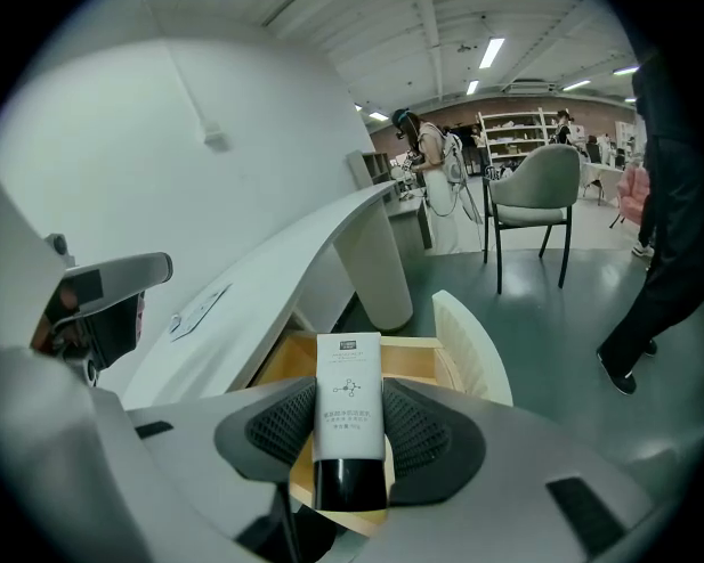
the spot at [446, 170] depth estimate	1193 millimeters.
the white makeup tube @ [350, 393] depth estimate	89 millimeters.
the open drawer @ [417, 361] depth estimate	223 millimeters.
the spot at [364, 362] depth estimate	99 millimeters.
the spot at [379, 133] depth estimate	4382 millimeters.
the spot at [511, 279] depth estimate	885 millimeters.
